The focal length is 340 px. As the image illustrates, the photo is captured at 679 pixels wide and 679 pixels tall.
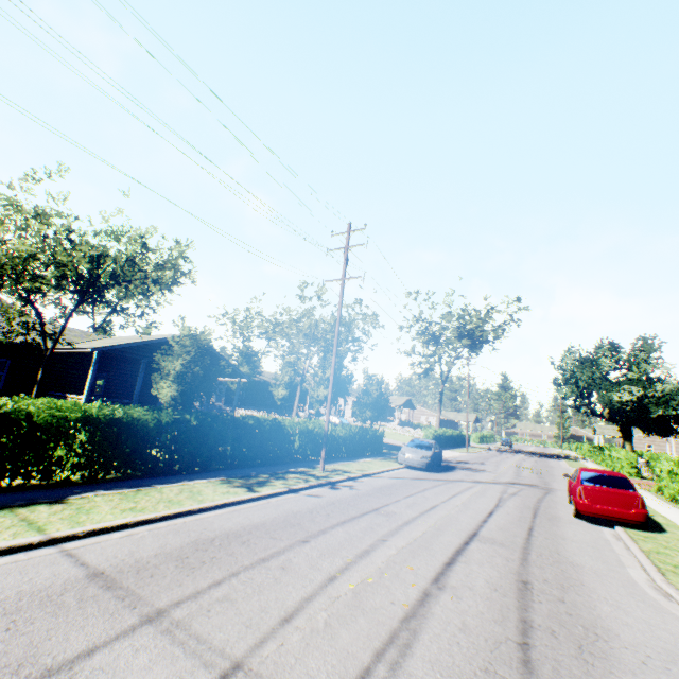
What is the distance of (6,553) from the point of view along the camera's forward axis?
5.08 metres

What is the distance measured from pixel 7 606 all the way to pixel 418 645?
15.7 feet

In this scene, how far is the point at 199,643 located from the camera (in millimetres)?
3637

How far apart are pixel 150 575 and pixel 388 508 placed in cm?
686

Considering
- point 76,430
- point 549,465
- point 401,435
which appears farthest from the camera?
point 401,435

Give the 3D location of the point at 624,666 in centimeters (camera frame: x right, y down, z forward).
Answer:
(336, 386, 400)

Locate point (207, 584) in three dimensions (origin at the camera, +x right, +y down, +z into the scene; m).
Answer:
(-1.88, 3.48, 4.84)

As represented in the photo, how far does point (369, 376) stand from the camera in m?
30.3

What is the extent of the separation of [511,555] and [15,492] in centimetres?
1099

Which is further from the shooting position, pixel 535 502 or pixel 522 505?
pixel 535 502

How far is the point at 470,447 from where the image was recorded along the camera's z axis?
48.7 metres

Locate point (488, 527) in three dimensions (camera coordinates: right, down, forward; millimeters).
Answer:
(4058, 5127, 9242)

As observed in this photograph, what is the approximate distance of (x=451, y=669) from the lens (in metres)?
3.63

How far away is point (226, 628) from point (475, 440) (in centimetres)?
6748

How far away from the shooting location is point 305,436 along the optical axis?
56.9 ft

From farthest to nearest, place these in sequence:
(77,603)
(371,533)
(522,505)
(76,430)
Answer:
(522,505)
(76,430)
(371,533)
(77,603)

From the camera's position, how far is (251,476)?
11945 millimetres

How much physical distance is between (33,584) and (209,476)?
699 cm

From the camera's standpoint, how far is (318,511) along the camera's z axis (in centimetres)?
899

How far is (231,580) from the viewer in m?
5.00

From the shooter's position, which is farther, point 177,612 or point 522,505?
point 522,505

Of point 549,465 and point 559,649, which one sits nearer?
point 559,649

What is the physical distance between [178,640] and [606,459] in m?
45.8
